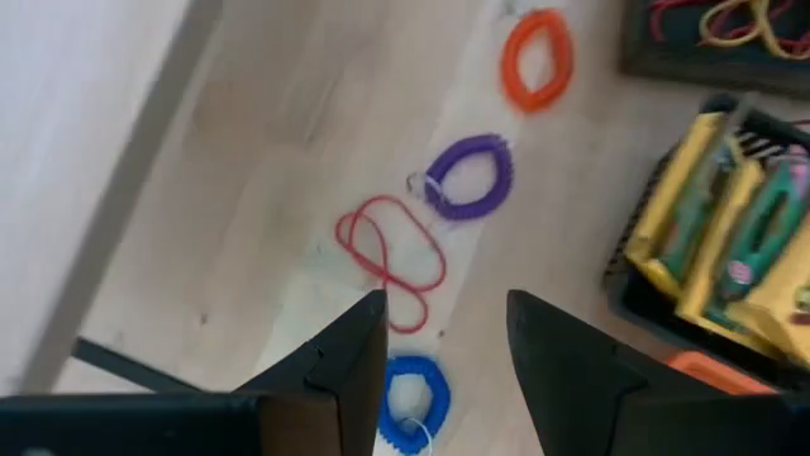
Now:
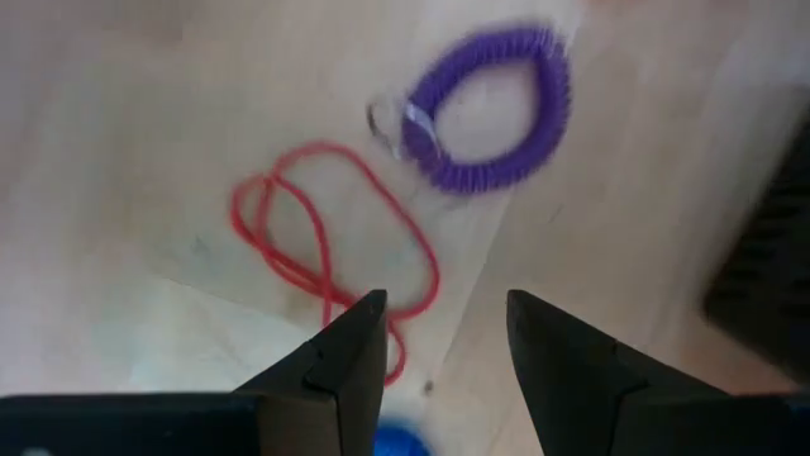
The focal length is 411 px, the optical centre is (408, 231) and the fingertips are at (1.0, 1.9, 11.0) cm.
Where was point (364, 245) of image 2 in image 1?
[405, 250]
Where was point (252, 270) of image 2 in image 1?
[345, 264]
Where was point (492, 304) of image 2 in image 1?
[479, 282]
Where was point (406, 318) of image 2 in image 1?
[428, 291]
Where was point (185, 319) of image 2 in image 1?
[306, 293]
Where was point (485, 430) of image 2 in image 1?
[478, 360]
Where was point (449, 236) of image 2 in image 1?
[452, 244]
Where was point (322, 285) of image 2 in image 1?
[382, 272]
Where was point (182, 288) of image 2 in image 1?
[306, 275]
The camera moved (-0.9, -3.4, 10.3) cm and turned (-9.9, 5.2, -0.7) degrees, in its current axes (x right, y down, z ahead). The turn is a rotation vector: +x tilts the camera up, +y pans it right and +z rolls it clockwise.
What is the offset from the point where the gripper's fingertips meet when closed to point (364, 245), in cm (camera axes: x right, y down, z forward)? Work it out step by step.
In image 1: (405, 250)
Lens distortion: small
Without the rotation = (405, 250) rotated by (9.9, -5.2, 0.7) degrees = (368, 178)
Disparity in y = 178 - 245 = -67 px
Pixels from centre = 178 - 231 = -53 px
Depth = (focal length * move down - pixels from centre * move ahead) / disparity = (411 * (-3.4) - (-53) * 10.3) / (-67) = (-1397.4 - (-545.9)) / (-67) = -851.5 / (-67) = 12.7 cm
Right of the camera = (x - centre x) * depth / focal length = (364 - 408) * 12.7 / 411 = -1.4 cm
Down from the camera = (y - centre y) * depth / focal length = (245 - 231) * 12.7 / 411 = 0.4 cm
From the fingertips = (right, down, depth) - fingertips = (-1.4, 0.4, 12.7) - (1.0, 1.9, 11.0) = (-2.4, -1.5, 1.7) cm
Would closing now pinch that exact spot? no
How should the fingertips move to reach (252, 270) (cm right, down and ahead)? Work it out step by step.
In image 1: (345, 264)
Lens distortion: small
Without the rotation = (345, 264) rotated by (9.9, -5.2, 0.7) degrees = (306, 192)
Disparity in y = 192 - 270 = -78 px
Pixels from centre = 192 - 231 = -39 px
Depth = (focal length * move down - pixels from centre * move ahead) / disparity = (411 * (-3.4) - (-39) * 10.3) / (-78) = (-1397.4 - (-401.7)) / (-78) = -995.7 / (-78) = 12.8 cm
Right of the camera = (x - centre x) * depth / focal length = (252 - 408) * 12.8 / 411 = -4.9 cm
Down from the camera = (y - centre y) * depth / focal length = (270 - 231) * 12.8 / 411 = 1.2 cm
From the fingertips = (right, down, depth) - fingertips = (-4.9, 1.2, 12.8) - (1.0, 1.9, 11.0) = (-5.9, -0.7, 1.8) cm
Would closing now pinch that exact spot? no
